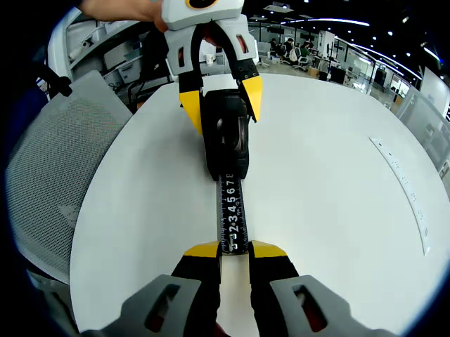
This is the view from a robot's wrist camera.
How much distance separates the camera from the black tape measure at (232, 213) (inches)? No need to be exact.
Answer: 5
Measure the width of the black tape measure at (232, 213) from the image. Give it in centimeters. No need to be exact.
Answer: 2
